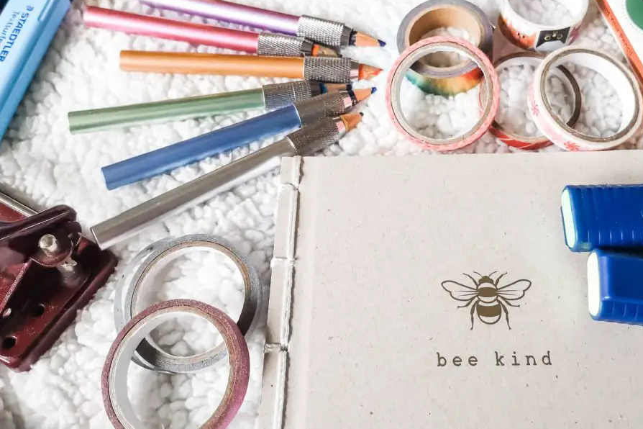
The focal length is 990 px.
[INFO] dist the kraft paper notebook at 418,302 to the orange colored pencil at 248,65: 132 mm
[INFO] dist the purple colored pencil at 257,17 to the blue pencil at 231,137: 62 mm
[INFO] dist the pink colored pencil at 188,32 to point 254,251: 108 mm
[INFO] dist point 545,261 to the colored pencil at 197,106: 160 mm
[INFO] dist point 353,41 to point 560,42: 90 mm
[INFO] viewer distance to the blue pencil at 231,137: 415 mm
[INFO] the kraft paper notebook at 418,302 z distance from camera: 368 mm
